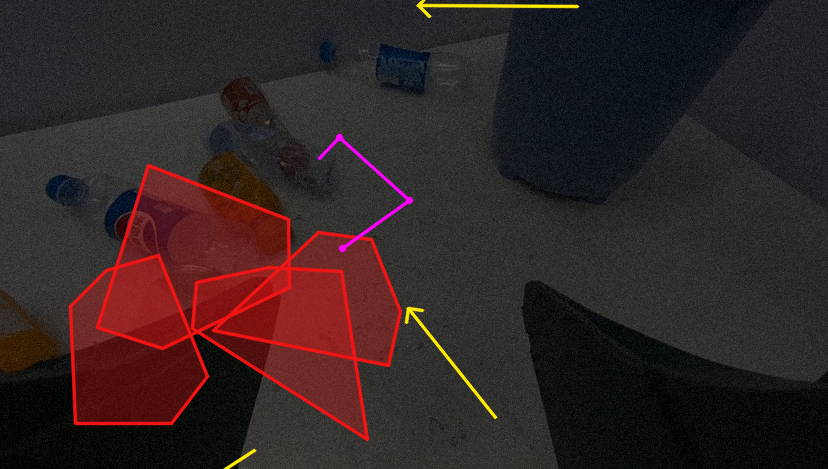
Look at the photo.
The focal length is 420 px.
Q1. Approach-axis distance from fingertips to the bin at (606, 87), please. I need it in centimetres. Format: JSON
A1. {"estimate_cm": 28.4}

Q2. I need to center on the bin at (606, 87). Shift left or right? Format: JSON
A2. {"estimate": "right"}

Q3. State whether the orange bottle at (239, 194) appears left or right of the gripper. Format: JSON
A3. {"estimate": "left"}

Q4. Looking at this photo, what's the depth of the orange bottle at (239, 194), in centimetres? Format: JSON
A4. {"estimate_cm": 44.2}

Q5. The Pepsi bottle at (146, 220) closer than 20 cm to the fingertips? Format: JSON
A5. {"estimate": false}

